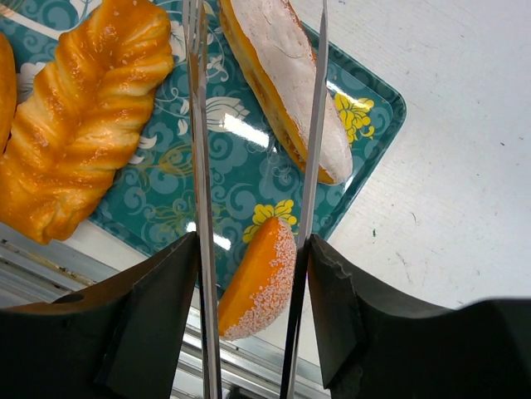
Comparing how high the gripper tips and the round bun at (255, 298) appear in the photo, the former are higher.
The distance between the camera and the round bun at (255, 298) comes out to 26.7 cm.
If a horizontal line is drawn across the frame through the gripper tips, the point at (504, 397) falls below it.
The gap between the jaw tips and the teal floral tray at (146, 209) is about 20.2 cm.
